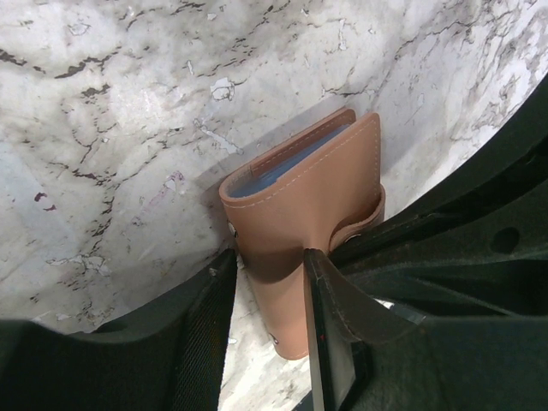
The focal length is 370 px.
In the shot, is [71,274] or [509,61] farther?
[509,61]

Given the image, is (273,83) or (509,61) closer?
(273,83)

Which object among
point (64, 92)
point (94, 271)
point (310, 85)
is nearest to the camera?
point (64, 92)

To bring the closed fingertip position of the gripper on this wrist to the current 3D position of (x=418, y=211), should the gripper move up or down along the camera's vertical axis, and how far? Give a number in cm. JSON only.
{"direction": "up", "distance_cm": 1.8}

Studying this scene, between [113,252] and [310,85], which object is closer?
[113,252]

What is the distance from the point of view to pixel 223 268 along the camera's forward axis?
0.412 feet

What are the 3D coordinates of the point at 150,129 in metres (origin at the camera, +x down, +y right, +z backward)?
(-0.022, -0.036, -0.110)

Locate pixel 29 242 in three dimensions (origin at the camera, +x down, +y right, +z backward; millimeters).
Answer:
(10, -65, -100)

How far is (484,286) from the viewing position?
5.33 inches

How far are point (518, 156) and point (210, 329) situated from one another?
108mm

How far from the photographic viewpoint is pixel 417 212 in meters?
0.141

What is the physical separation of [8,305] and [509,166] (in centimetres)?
15.4

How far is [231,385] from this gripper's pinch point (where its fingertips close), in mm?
83

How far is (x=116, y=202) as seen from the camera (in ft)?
0.367

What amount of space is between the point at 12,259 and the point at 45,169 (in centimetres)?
2.6

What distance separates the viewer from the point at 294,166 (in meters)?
0.148

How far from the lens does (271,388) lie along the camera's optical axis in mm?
215

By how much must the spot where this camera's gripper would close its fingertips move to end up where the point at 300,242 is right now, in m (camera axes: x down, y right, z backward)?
(-0.005, 0.012, 0.000)

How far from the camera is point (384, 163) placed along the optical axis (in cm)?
20.3

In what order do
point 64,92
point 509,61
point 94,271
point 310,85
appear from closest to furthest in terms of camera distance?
point 64,92 → point 94,271 → point 310,85 → point 509,61

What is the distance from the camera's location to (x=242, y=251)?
0.144 meters

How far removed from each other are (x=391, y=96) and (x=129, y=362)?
0.172 meters

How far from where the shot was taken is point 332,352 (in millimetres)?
81

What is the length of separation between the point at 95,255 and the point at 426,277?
0.386ft

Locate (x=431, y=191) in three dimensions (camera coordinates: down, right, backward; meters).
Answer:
(-0.005, 0.061, -0.140)

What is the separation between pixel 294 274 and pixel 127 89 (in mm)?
94

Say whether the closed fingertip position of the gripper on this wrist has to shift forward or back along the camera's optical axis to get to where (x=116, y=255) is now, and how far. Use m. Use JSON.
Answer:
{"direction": "back", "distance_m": 0.030}
